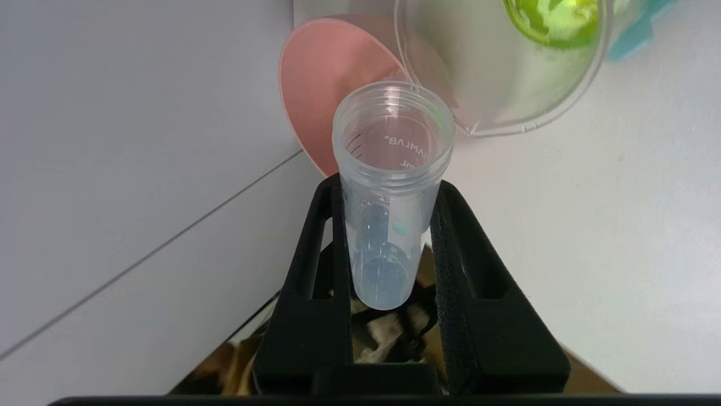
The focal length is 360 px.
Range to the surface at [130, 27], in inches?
roughly 9.3 inches
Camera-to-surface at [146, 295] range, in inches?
roughly 15.2 inches
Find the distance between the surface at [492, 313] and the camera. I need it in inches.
roughly 2.9 inches
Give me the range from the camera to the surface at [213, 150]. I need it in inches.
roughly 14.0 inches
